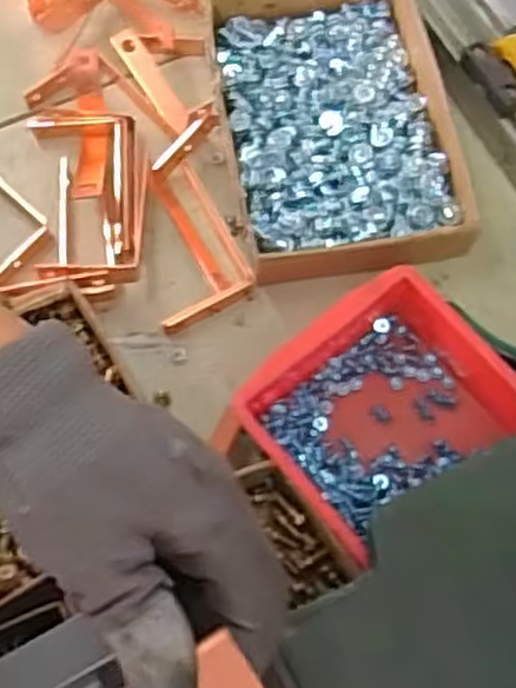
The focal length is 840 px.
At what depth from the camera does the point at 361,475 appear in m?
0.503

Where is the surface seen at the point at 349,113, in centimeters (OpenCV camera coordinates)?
(6.3, -16.0, 56.8)

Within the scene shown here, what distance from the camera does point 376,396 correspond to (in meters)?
0.521

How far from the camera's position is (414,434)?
1.684ft

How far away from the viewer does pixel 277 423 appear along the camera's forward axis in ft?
1.664

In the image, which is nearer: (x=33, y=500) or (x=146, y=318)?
(x=33, y=500)

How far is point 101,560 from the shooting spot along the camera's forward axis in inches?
10.18

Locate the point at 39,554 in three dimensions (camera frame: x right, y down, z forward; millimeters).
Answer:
(-66, 62, 262)

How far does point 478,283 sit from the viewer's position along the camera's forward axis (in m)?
0.558

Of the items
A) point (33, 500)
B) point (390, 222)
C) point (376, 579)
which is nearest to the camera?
point (33, 500)

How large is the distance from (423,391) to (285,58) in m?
0.252

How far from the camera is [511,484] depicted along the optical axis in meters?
0.426

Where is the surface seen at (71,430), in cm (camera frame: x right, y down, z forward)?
(-5.9, 2.6, 26.8)

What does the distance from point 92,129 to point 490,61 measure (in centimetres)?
27.6

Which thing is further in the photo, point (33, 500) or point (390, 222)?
point (390, 222)

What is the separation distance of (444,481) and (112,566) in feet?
0.700

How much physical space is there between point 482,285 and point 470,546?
0.655ft

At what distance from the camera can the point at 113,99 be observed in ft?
1.988

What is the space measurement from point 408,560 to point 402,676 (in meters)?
0.049

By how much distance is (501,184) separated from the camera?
57.0 cm

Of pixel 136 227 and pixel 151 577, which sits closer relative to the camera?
pixel 151 577

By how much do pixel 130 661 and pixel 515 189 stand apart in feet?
1.373

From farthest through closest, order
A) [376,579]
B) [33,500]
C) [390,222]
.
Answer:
[390,222], [376,579], [33,500]
